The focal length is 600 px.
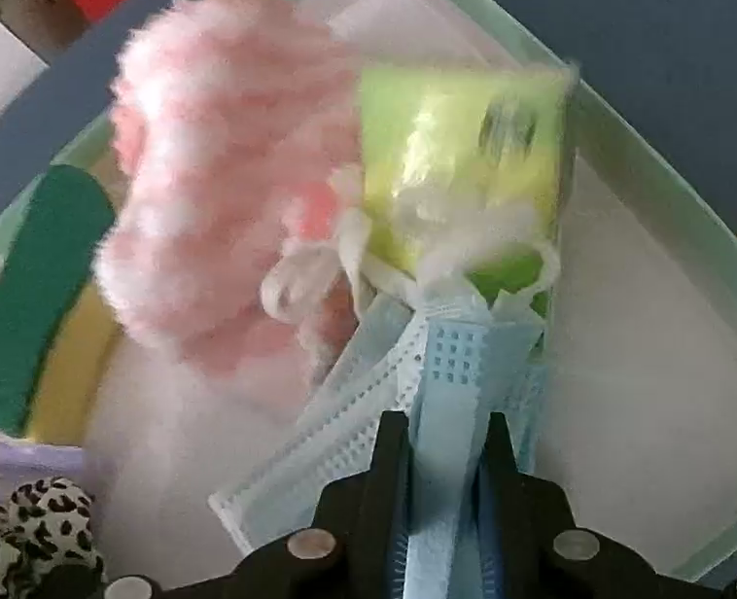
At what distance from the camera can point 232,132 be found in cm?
14.7

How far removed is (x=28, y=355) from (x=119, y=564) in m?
0.079

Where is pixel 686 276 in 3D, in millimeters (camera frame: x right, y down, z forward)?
(82, -5, 139)

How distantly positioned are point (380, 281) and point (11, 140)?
0.326 m

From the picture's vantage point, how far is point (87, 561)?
0.143 meters

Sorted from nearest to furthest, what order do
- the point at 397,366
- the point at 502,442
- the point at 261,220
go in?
the point at 502,442 < the point at 397,366 < the point at 261,220

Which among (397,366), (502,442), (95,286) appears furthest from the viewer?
(95,286)

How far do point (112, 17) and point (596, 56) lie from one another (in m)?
0.317

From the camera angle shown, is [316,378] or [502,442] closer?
[502,442]

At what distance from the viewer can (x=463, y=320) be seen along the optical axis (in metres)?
0.116

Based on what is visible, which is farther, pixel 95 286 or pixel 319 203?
pixel 95 286

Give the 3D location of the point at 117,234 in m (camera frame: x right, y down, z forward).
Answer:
(-0.071, -0.017, 0.156)

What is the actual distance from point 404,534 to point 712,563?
0.062m

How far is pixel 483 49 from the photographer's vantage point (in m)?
0.186

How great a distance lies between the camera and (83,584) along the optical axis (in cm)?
13.7

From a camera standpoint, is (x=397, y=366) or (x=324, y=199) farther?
(x=324, y=199)

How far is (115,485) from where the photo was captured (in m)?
0.193

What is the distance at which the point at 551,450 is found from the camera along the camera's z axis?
0.466 ft

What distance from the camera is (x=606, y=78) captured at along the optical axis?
0.170 m

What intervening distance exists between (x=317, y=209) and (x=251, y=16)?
0.181 ft

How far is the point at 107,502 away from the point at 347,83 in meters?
0.163

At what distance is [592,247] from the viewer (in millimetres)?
155

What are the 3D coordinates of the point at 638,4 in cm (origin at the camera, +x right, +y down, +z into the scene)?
(9.2, -10.2, 17.4)
